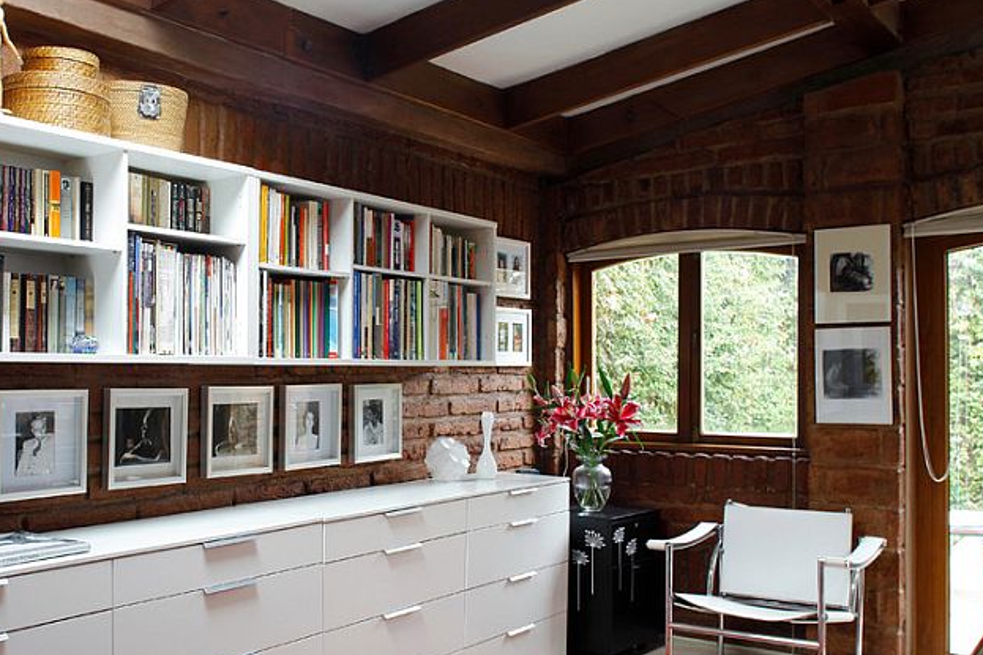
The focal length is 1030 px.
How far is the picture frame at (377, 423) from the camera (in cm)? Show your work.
Edge pixels: (377, 383), (377, 461)
Physical size ≈ 32.9 cm
Size in pixels = 461 - 383 = 78 px
Distance from the camera = focal length × physical size / size in pixels = 1030 × 32.9 / 78 = 434.4 cm
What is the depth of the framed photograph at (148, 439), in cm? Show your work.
Edge pixels: (147, 388), (147, 487)
Physical size ≈ 32.6 cm
Size in pixels = 487 - 388 = 99 px
Distance from the camera = focal length × physical size / size in pixels = 1030 × 32.6 / 99 = 339.2 cm
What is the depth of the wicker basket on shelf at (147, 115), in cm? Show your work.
Edge pixels: (108, 114), (187, 114)
Physical size ≈ 24.0 cm
Size in pixels = 187 - 108 = 79 px
Distance from the camera = focal length × physical size / size in pixels = 1030 × 24.0 / 79 = 312.9 cm
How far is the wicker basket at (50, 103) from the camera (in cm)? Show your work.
Edge pixels: (3, 89), (108, 106)
Physical size ≈ 29.7 cm
Size in pixels = √((108 - 3)² + (106 - 89)²) = 106 px
Distance from the camera = focal length × physical size / size in pixels = 1030 × 29.7 / 106 = 288.6 cm
